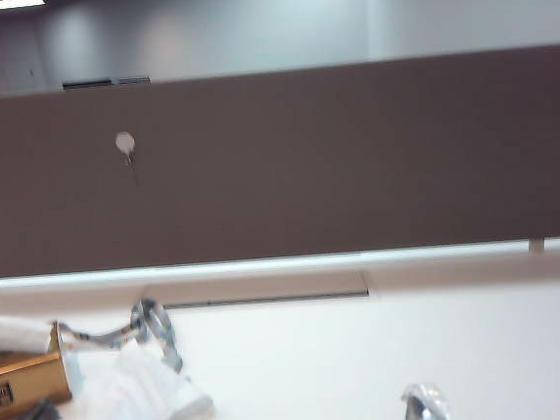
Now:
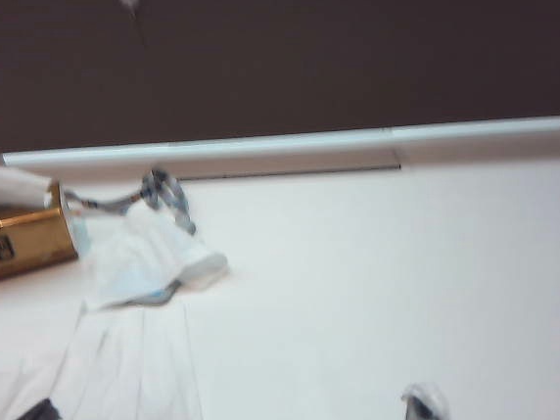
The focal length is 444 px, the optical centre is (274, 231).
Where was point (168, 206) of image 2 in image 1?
[157, 337]
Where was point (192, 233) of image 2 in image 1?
[179, 369]
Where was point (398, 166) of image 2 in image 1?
[366, 292]
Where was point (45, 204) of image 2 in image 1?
[45, 349]
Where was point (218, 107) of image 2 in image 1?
[203, 235]
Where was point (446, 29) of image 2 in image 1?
[400, 173]
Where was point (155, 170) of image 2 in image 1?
[144, 300]
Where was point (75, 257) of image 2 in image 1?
[69, 398]
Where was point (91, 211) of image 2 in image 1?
[83, 344]
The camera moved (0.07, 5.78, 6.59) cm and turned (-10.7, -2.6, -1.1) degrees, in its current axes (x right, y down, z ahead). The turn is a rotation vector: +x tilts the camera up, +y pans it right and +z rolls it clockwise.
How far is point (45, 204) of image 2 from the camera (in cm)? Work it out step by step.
Match in image 1: (45, 349)
Lens distortion: small
Corrected for the turn = (45, 349) rotated by (10.7, 2.6, 1.1) degrees = (75, 258)
Parallax in y = 258 - 204 = 54 px
Pixels from centre = 258 - 231 = 27 px
Depth = (focal length * move down - pixels from centre * move ahead) / parallax = (444 * 5.78 - 27 * 6.59) / 54 = (2566.32 - 177.93) / 54 = 2388.39 / 54 = 44.2 cm
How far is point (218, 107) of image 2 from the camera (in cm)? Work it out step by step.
Match in image 1: (203, 235)
Lens distortion: small
Corrected for the turn = (203, 235) rotated by (10.7, 2.6, 1.1) degrees = (223, 150)
Parallax in y = 150 - 107 = 43 px
Pixels from centre = 150 - 231 = -81 px
Depth = (focal length * move down - pixels from centre * move ahead) / parallax = (444 * 5.78 - (-81) * 6.59) / 43 = (2566.32 - (-533.79)) / 43 = 3100.11 / 43 = 72.1 cm
